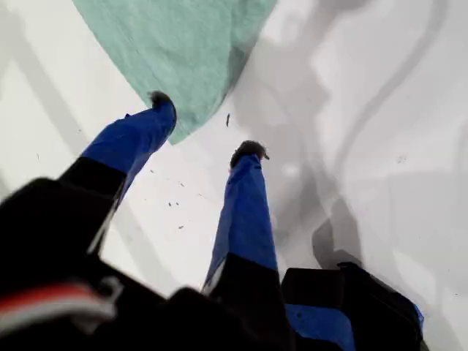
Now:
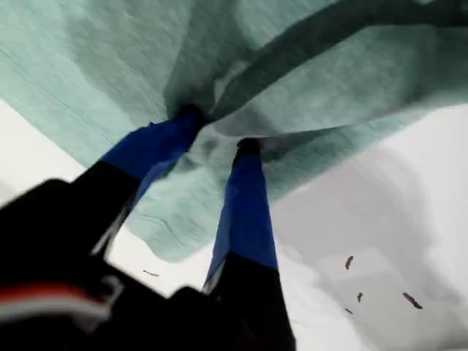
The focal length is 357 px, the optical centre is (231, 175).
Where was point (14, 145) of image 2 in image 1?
[71, 30]
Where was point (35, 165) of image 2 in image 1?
[78, 46]
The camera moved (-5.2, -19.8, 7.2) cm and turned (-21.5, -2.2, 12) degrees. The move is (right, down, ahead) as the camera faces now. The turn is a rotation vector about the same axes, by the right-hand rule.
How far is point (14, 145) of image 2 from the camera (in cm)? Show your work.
In image 1: (71, 30)
Lens distortion: small
With the camera's turn undone = (71, 30) rotated by (21.5, 2.2, -12) degrees = (2, -108)
Parallax in y = -108 - 145 = -253 px
Pixels from centre = -108 - 175 = -283 px
Depth = (focal length * move down - pixels from centre * move ahead) / parallax = (357 * (-19.8) - (-283) * 7.2) / (-253) = (-7068.6 - (-2037.6)) / (-253) = -5031 / (-253) = 19.9 cm
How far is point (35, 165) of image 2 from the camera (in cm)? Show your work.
In image 1: (78, 46)
Lens distortion: small
With the camera's turn undone = (78, 46) rotated by (21.5, 2.2, -12) degrees = (18, -88)
Parallax in y = -88 - 165 = -253 px
Pixels from centre = -88 - 175 = -263 px
Depth = (focal length * move down - pixels from centre * move ahead) / parallax = (357 * (-19.8) - (-263) * 7.2) / (-253) = (-7068.6 - (-1893.6)) / (-253) = -5175 / (-253) = 20.5 cm
